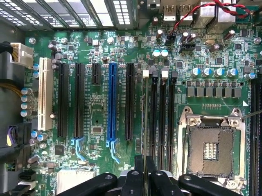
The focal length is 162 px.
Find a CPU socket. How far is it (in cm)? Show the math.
Pixel: (212, 147)
Opposite edges: (176, 147), (245, 150)
Size in the image = sqrt((245 - 176)^2 + (150 - 147)^2) = 69 px
Actual size ≈ 7.9 cm
Depth = focal length * actual size / size in the image = 162 * 7.9 / 69 = 18.5 cm
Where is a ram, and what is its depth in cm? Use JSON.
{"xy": [145, 118], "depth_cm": 18.9}
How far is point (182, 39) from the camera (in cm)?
18.7
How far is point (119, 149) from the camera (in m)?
0.196
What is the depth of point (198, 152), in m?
0.188
